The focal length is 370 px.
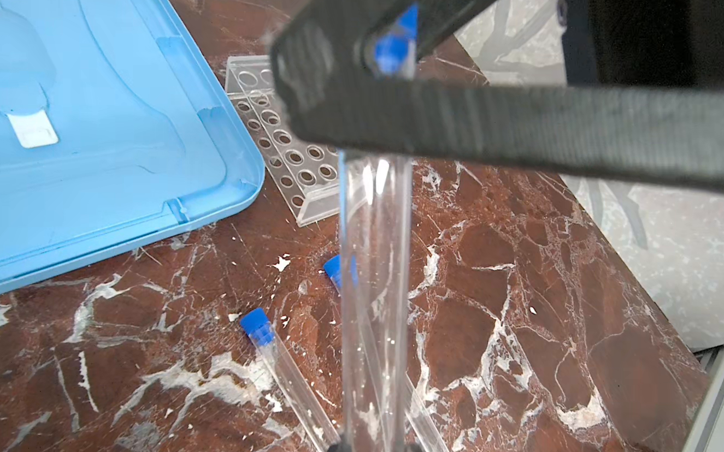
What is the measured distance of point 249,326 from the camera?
22.9cm

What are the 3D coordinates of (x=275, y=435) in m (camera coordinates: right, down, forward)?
(-0.051, 0.118, 0.213)

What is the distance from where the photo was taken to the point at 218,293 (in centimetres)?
24.4

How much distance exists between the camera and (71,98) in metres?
0.27

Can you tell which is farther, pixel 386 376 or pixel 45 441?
pixel 45 441

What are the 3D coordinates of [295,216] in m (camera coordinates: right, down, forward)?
(-0.052, -0.006, 0.294)

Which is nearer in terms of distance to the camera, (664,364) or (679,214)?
(664,364)

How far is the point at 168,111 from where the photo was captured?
0.29 m

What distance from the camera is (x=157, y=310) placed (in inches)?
8.87

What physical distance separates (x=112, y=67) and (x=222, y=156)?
0.10m

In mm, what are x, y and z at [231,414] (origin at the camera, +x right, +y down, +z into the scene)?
(-76, 103, 211)

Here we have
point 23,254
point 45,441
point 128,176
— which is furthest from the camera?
point 128,176

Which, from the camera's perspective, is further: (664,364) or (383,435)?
(664,364)

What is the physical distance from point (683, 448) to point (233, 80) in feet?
1.72

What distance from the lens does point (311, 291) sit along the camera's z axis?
27.1 cm

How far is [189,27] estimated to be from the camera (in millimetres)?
358

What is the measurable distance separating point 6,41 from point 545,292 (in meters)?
0.48

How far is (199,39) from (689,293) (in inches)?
25.34

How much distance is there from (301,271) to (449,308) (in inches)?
5.13

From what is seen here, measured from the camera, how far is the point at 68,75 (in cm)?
27.7

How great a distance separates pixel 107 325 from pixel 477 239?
308 millimetres

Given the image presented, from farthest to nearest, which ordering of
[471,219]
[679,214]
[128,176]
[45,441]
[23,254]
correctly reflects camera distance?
1. [679,214]
2. [471,219]
3. [128,176]
4. [23,254]
5. [45,441]

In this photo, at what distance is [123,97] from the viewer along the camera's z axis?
0.28 m
